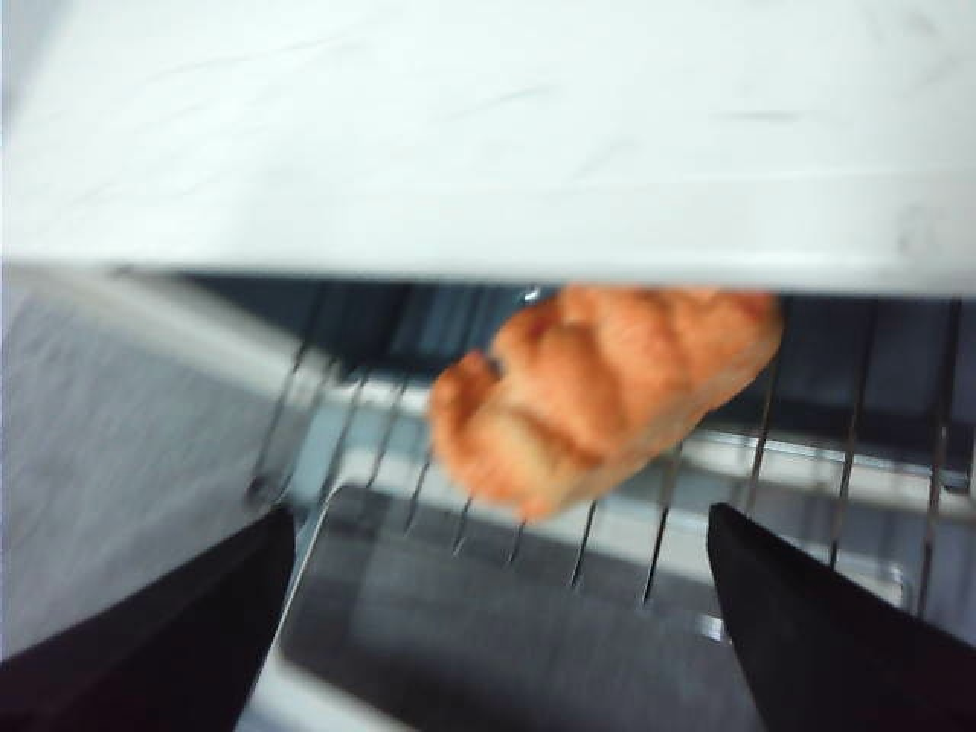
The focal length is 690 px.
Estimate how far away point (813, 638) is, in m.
0.087
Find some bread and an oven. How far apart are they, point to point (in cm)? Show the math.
Bread: pixel (603, 389), depth ≈ 18.1 cm
Oven: pixel (488, 138), depth ≈ 11.2 cm
Gap in the image plane ≈ 5.2 cm
Depth gap = 18.1 − 11.2 = 6.9 cm
Total distance = √(gap in the image plane² + depth gap²) = √(5.2² + 6.9²) = 8.6 cm
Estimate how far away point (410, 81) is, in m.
0.129
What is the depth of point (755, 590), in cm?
10.2
